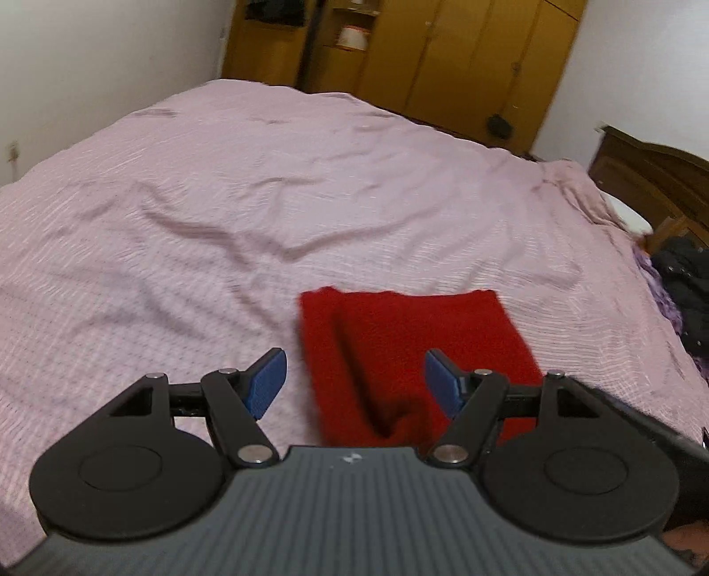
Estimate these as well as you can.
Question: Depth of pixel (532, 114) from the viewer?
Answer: about 240.2 cm

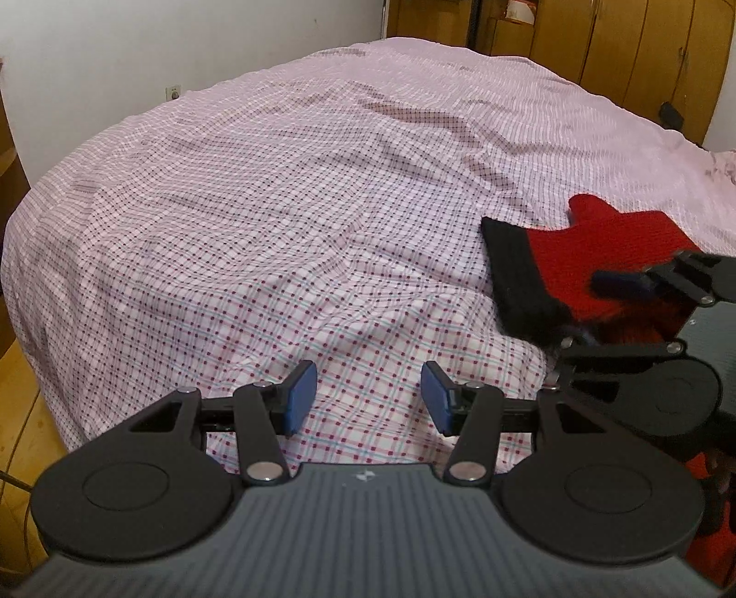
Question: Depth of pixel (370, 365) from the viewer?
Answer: about 17.5 cm

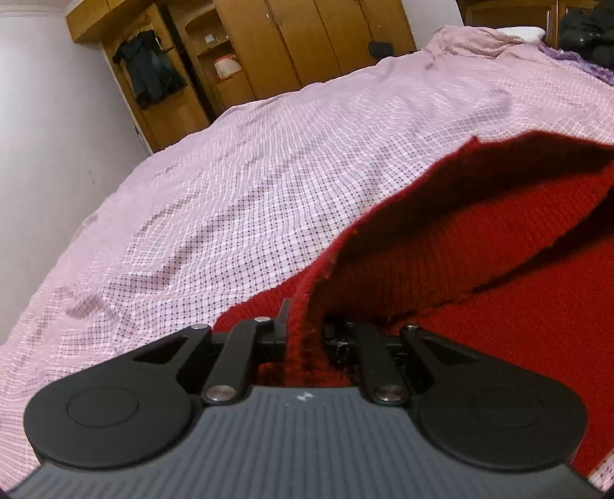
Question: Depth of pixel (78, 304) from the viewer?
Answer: about 28.4 cm

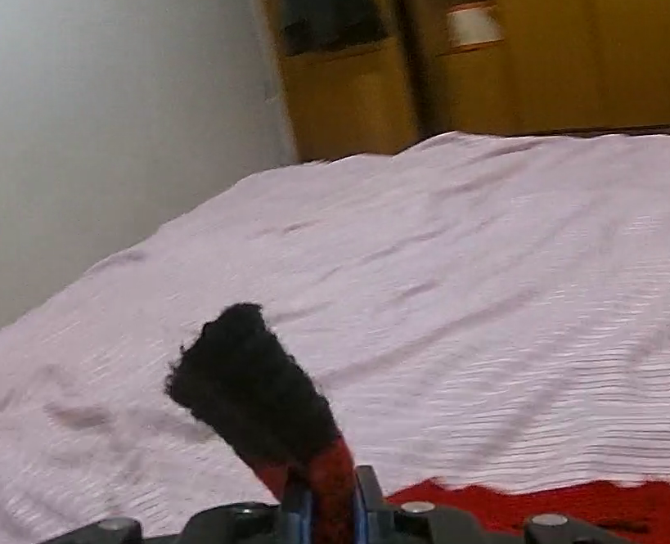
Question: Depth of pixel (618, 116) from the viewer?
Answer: about 248.6 cm

